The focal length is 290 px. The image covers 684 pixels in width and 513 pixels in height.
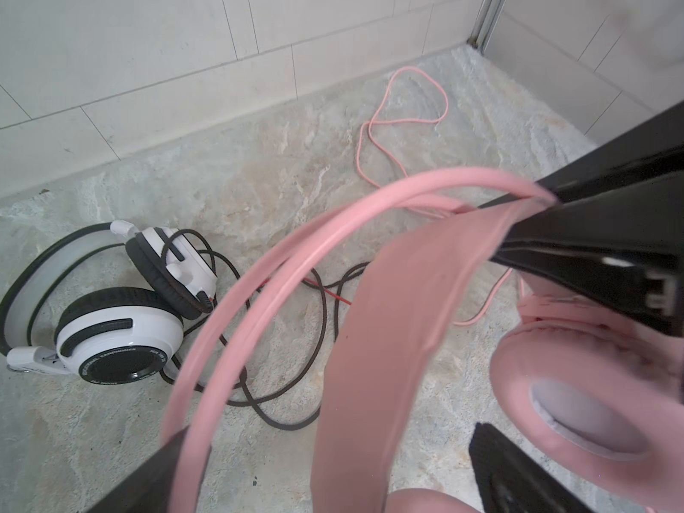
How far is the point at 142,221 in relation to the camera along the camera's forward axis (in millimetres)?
411

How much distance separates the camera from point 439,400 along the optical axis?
12.32 inches

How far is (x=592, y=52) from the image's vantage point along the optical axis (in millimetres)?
553

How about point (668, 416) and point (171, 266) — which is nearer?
point (668, 416)

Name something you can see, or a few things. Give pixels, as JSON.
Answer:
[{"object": "band", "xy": [386, 355]}]

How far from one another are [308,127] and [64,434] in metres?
0.505

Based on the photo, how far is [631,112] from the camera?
0.535 meters

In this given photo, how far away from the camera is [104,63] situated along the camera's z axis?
0.401 m

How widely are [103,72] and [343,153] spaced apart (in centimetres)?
35.1

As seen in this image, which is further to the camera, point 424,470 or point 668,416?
point 424,470

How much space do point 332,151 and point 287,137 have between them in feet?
0.273

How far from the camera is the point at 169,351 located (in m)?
0.279

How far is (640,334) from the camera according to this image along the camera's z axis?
11.8cm

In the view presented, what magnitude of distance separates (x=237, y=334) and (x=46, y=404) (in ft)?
1.279

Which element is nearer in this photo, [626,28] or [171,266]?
[171,266]

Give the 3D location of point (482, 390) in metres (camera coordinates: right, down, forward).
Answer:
(0.160, 0.144, 0.320)

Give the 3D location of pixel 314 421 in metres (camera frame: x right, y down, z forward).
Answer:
(-0.029, 0.165, 0.297)

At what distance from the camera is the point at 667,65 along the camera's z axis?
0.480 meters
